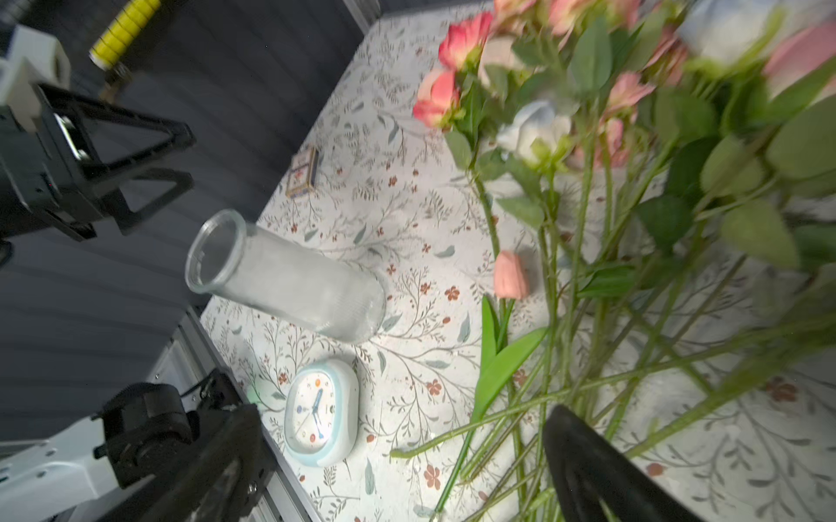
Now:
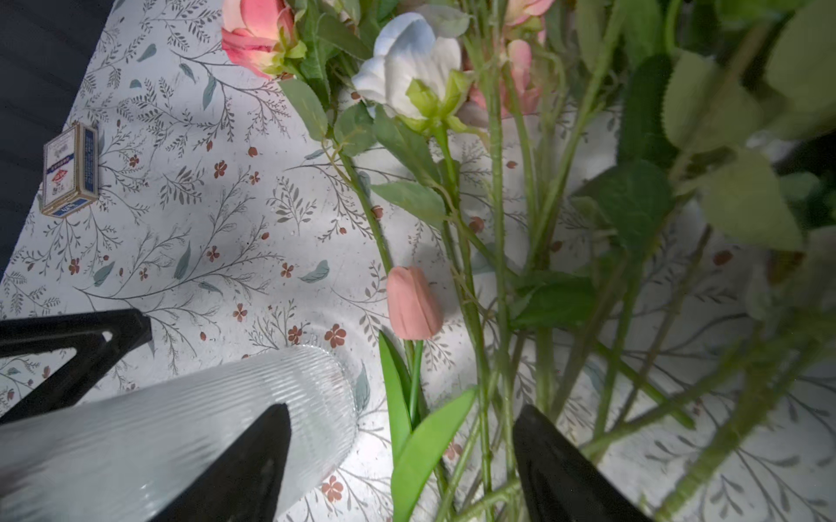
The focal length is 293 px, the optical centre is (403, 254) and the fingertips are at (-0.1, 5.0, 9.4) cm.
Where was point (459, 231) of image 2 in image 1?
[551, 235]
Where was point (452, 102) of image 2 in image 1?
[560, 154]
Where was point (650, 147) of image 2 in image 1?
[690, 191]
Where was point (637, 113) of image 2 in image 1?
[682, 168]
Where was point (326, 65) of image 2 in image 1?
[478, 125]
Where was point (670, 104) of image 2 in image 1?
[709, 166]
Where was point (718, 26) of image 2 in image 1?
[746, 123]
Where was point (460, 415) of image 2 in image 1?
[531, 347]
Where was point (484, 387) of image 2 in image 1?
[552, 333]
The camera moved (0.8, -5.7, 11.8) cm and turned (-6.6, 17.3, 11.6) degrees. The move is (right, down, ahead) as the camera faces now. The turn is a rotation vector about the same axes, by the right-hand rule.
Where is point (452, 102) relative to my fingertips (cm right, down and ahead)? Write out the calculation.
Match in image 1: (560, 154)
Lens distortion: small, but non-square pixels can throw off triangulation
Depth ≈ 18.0 cm
Right of the camera ≈ 3.1 cm
Down from the camera ≈ -8.7 cm
From the fingertips = (right, down, depth) − fingertips = (3.1, -8.7, 18.0) − (-0.1, 5.0, 9.4) = (3.2, -13.7, 8.6) cm
Would the fingertips close on that exact spot? no
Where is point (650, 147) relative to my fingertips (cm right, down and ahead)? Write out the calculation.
Match in image 1: (690, 191)
Lens distortion: small
Corrected for the turn = (690, 191) rotated by (6.6, -17.3, -11.6) degrees = (543, 131)
Disparity in x = 543 − 650 = -107 px
Pixels from centre = 543 − 403 = 140 px
Depth = (focal length × move right − pixels from centre × move ahead) ÷ disparity = (293 × 0.8 − 140 × 11.8) ÷ (-107) = (234.4 − 1652) ÷ (-107) = -1417.6 ÷ (-107) = 13.2 cm
Right of the camera ≈ 11.2 cm
Down from the camera ≈ -4.6 cm
From the fingertips = (right, down, depth) − fingertips = (11.2, -4.6, 13.2) − (-0.1, 5.0, 9.4) = (11.3, -9.6, 3.8) cm
Would the fingertips close on that exact spot? no
